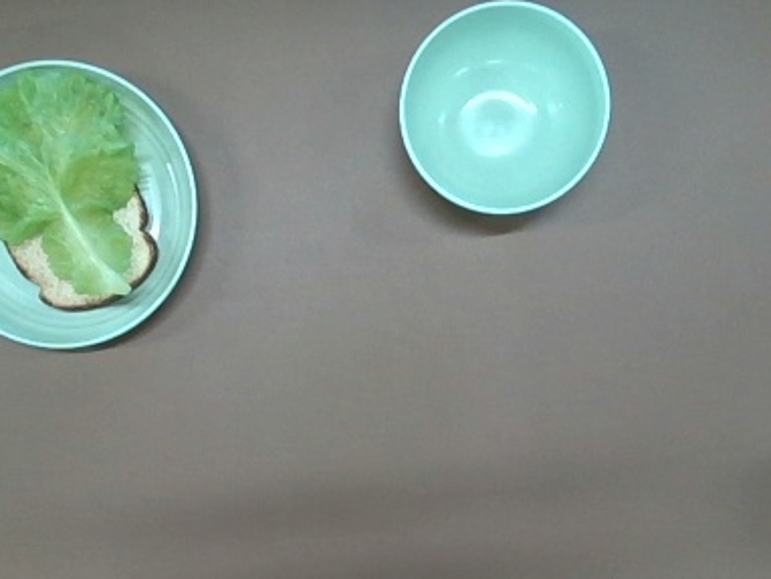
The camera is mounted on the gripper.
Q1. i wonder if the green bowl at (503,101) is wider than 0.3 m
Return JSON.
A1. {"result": false}

